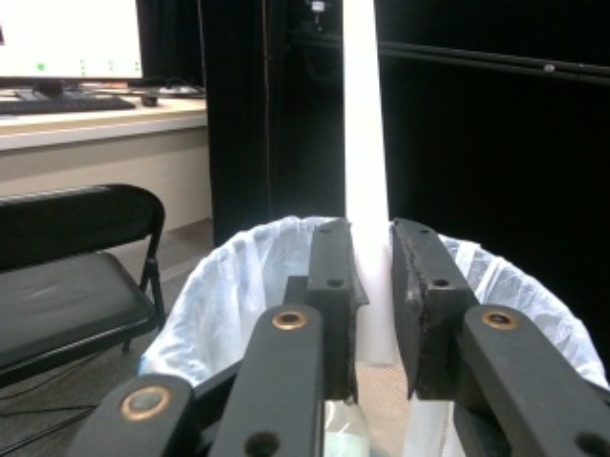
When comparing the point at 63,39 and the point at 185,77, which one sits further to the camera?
the point at 185,77

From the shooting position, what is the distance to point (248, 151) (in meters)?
1.529

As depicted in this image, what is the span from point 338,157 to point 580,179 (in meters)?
0.753

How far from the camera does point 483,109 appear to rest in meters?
1.127

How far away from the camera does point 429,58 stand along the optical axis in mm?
1178

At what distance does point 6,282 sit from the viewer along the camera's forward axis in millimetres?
1060

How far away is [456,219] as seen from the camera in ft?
4.156

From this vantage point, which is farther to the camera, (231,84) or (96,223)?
(231,84)

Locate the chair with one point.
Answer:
(31,277)

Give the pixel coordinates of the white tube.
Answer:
(365, 141)

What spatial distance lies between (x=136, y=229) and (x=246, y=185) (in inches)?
27.01

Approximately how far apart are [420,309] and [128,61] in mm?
1927

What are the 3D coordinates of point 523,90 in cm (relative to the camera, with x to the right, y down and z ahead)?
(57.6, -36.4, 104.8)

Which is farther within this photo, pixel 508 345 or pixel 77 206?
pixel 77 206

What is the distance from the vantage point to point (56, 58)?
1515mm

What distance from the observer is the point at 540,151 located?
1.055 m

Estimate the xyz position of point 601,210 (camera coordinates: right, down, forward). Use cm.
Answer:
(75.0, -4.6, 99.3)

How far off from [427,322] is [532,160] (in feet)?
3.857

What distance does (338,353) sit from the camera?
0.080 metres
